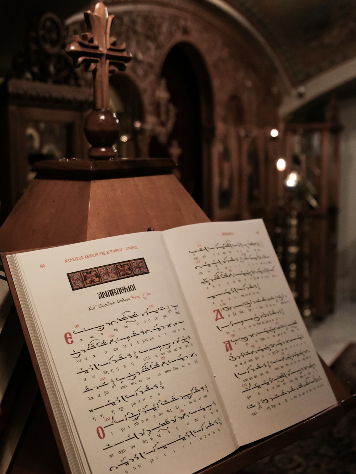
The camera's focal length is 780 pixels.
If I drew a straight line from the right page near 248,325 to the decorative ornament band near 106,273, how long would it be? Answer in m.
It's about 0.215 meters.
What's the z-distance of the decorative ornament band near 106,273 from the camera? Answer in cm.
Somewhere near 98.8 centimeters.
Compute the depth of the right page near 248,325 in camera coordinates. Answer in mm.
Somewhere near 1064 millimeters.
